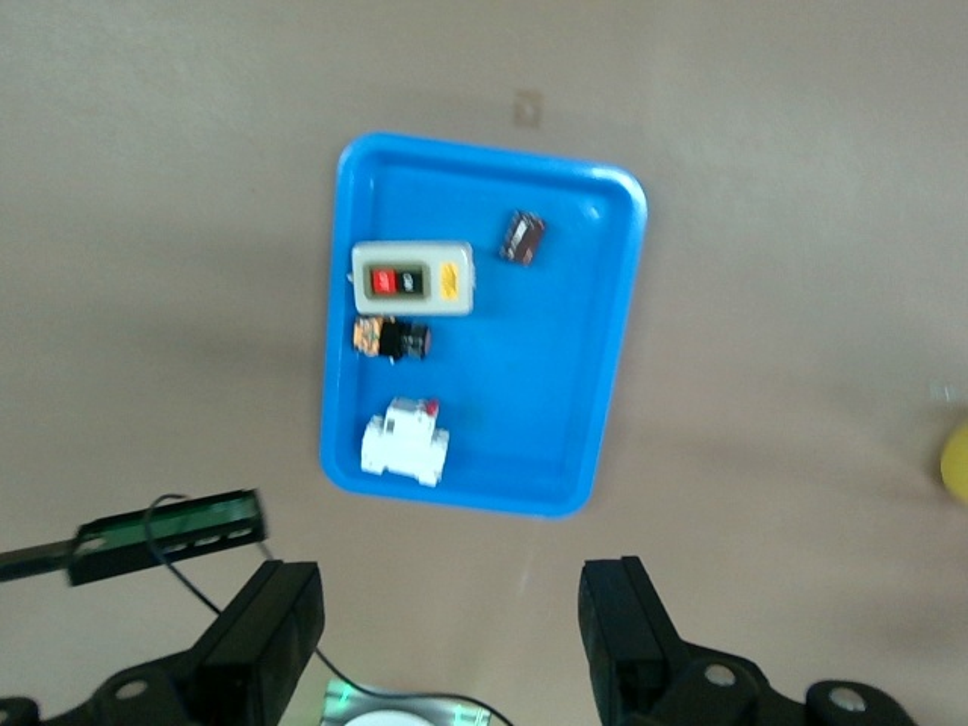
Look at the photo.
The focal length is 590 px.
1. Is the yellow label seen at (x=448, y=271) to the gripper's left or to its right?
Left.
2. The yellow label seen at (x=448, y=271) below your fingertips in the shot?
No.
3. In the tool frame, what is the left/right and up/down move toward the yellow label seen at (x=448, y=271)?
2.4 cm to the left and 11.5 cm up.
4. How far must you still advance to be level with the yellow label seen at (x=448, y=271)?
33.6 cm.
